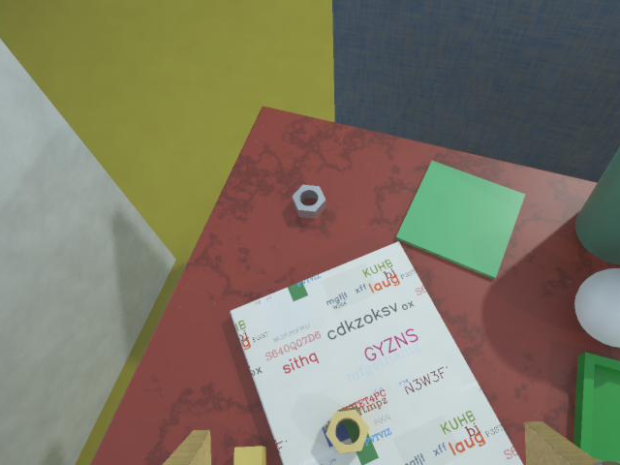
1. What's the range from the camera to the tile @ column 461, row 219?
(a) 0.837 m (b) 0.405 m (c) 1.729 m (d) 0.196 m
(b)
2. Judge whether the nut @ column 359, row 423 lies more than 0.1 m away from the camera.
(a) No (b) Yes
(b)
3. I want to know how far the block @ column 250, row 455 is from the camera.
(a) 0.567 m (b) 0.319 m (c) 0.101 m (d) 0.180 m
(b)
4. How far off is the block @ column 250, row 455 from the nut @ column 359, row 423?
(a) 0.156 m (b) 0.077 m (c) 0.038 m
(b)
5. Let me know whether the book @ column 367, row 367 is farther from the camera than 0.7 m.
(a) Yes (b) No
(b)
